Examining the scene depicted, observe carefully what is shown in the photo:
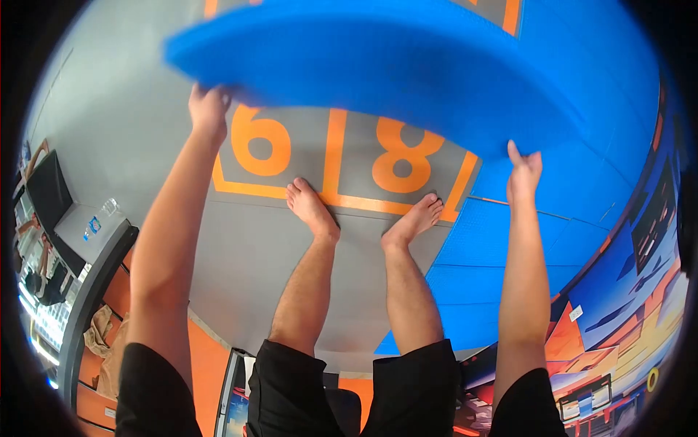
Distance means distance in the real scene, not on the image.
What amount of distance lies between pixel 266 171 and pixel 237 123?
0.554ft

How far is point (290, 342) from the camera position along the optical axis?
0.382 metres

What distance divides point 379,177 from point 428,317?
14.80 inches

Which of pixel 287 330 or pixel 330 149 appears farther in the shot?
pixel 330 149

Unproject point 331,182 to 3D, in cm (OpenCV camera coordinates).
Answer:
(-6.3, -11.1, 62.9)

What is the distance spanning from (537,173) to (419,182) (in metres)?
0.343

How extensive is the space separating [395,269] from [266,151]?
1.565 feet

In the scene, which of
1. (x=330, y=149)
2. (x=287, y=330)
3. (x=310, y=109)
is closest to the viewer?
(x=287, y=330)

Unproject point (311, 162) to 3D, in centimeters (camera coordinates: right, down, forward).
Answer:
(-11.3, -15.8, 58.1)

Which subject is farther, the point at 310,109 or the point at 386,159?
the point at 386,159

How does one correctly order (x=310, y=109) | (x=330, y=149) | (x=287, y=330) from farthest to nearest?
(x=330, y=149), (x=310, y=109), (x=287, y=330)

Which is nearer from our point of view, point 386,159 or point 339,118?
point 339,118

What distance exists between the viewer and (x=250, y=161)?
586 millimetres

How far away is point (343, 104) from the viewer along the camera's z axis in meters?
0.475

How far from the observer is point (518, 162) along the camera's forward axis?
1.008 feet

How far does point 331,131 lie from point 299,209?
0.255m

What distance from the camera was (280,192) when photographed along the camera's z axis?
0.649 metres

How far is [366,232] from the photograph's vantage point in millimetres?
1485

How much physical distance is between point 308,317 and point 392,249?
0.316 metres

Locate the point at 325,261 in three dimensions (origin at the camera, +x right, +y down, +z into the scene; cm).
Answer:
(-7.5, 10.6, 58.0)

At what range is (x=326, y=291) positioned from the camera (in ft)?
1.767

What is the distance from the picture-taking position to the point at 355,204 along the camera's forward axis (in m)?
0.676

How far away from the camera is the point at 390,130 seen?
20.06 inches
